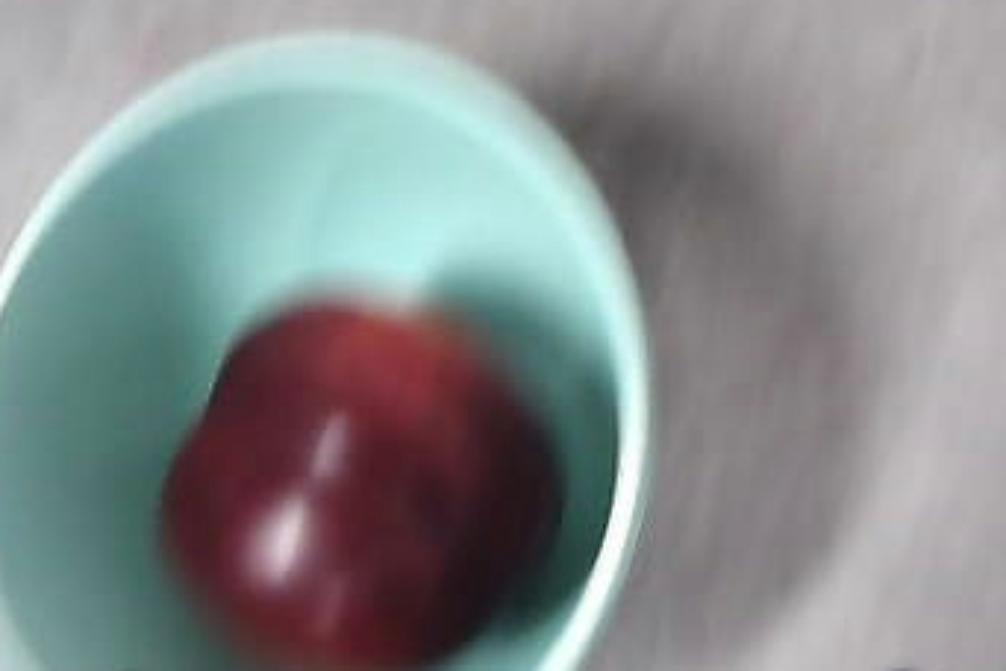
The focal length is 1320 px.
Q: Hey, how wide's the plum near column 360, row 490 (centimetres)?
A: 5.5 cm
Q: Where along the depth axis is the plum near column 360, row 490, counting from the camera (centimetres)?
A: 19.8 cm
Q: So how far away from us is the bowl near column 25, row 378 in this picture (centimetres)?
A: 22.5 cm
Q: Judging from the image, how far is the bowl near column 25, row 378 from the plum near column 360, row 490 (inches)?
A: 2.7 in
